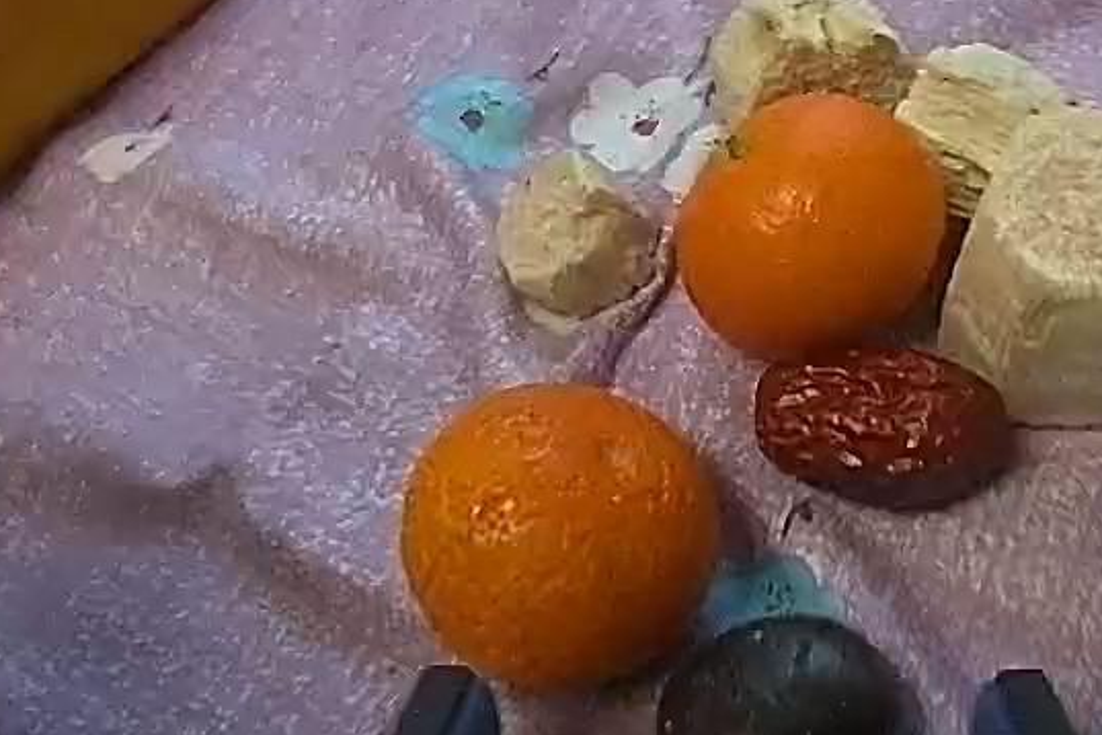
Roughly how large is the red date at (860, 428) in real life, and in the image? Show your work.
Actual size: about 3.1 cm
Edge pixels: (754, 428), (1014, 428)
Size in the image = 1014 - 754 = 260 px
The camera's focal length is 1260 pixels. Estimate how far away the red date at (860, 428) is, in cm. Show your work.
Distance = focal length * actual size / size in the image = 1260 * 3.1 / 260 = 15.0 cm
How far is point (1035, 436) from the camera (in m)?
0.158
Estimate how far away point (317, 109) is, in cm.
21.8
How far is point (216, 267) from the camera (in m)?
0.195
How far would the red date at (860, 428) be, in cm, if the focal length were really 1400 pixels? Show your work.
Distance = focal length * actual size / size in the image = 1400 * 3.1 / 260 = 16.7 cm
